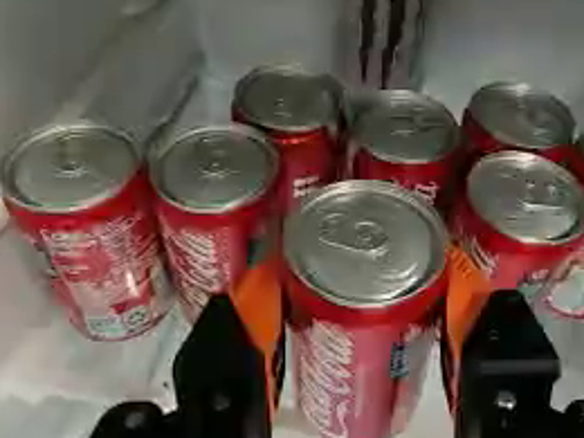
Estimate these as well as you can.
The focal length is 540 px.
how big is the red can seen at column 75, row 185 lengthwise 10.7 cm end to end.
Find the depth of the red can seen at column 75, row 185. About 21.1 cm.
